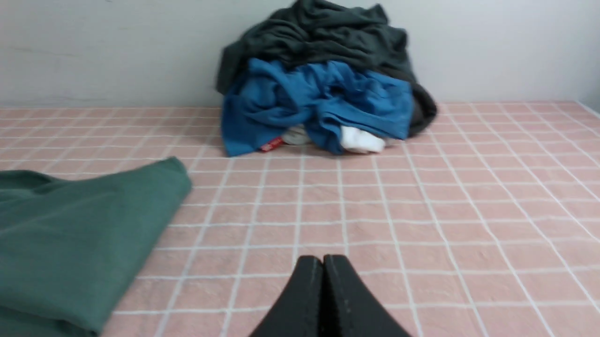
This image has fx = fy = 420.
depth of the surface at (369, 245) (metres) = 0.414
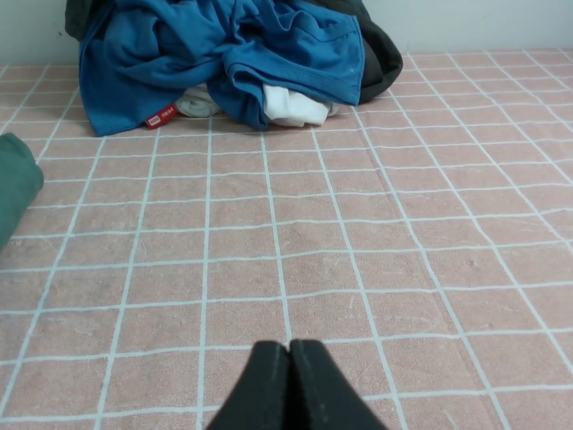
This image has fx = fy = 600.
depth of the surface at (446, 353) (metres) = 0.332
